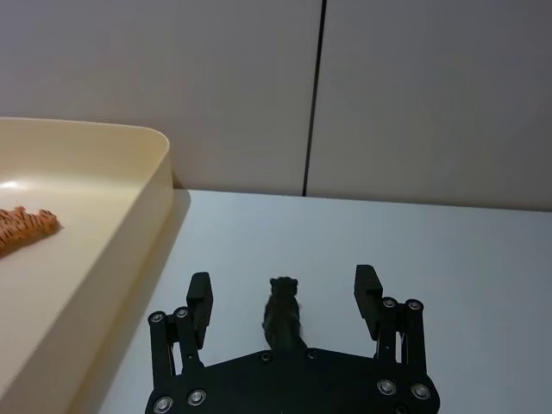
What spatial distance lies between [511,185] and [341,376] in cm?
42.9

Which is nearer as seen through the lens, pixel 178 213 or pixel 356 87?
pixel 356 87

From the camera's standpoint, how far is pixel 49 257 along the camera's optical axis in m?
0.33

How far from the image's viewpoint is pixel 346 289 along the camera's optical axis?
0.32 m

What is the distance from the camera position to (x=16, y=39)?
329 mm

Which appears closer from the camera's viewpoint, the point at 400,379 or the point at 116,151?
the point at 400,379

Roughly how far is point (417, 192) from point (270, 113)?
21.6 centimetres

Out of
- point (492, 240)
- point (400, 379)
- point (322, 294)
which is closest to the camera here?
point (400, 379)

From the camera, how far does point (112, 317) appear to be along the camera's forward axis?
26.4 centimetres

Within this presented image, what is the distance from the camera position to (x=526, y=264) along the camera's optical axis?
1.184 feet

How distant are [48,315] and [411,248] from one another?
354mm

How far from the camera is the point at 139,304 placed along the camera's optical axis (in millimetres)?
295

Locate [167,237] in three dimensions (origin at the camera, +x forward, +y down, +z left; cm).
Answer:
(36.0, 3.2, 11.7)

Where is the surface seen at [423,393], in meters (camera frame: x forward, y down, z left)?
(0.100, 0.056, -0.043)

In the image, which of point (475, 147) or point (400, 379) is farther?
point (475, 147)

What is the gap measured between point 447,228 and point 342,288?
0.17 m

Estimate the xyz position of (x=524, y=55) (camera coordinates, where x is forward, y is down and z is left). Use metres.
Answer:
(0.327, -0.148, -0.241)

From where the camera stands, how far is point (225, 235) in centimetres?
37.0

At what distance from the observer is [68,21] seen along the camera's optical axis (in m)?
0.32

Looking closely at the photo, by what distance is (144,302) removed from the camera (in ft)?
0.97

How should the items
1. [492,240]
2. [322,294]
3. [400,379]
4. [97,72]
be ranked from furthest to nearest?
[492,240] > [97,72] > [322,294] > [400,379]

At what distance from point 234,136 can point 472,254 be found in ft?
0.97

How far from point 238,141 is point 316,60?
0.12 m
